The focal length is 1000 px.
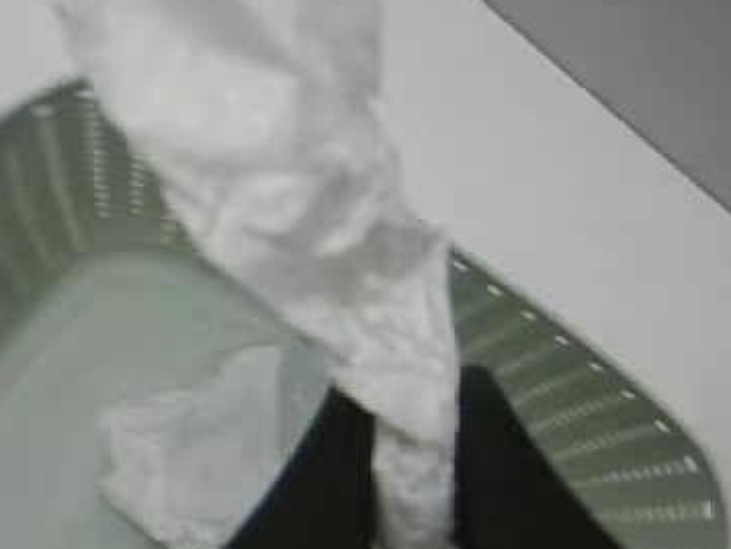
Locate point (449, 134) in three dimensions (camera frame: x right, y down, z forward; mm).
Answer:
(31, -51, 363)

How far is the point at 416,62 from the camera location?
0.373m

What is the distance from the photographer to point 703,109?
357mm

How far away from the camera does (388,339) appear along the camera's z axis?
0.309 ft

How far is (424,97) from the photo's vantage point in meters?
0.367

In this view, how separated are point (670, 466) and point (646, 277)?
80 mm

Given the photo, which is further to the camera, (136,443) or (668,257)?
(668,257)

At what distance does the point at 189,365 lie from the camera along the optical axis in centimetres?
29.9

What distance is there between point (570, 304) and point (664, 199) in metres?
0.065

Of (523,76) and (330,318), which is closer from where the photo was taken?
(330,318)

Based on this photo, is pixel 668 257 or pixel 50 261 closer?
pixel 50 261

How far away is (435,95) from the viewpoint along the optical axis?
1.209 ft

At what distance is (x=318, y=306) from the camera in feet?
0.305

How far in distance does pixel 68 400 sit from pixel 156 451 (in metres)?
0.031

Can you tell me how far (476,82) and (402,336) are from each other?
293 millimetres

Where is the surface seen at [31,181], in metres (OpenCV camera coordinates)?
(-0.086, -0.024, 0.268)

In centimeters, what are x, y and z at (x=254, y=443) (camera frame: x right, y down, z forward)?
(-3.0, 4.7, 28.2)

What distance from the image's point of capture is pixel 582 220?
35.8cm

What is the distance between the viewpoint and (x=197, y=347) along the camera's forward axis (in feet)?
0.989

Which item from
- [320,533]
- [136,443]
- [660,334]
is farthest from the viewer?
[660,334]

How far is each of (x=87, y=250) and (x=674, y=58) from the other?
0.209 m

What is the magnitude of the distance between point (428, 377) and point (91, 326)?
0.736 ft

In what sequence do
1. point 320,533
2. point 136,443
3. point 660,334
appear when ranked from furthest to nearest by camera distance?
1. point 660,334
2. point 136,443
3. point 320,533
